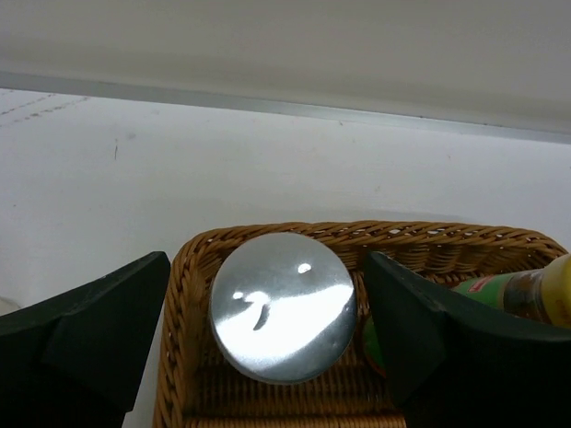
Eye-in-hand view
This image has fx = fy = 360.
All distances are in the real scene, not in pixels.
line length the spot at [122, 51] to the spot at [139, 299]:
12.9 inches
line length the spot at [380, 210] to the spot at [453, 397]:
10.8 inches
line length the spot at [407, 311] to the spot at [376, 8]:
11.4 inches
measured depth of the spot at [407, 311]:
3.9 inches
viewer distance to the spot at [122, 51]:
14.1 inches
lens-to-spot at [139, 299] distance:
4.7 inches
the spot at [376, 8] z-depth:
12.0 inches
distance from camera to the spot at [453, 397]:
2.9 inches
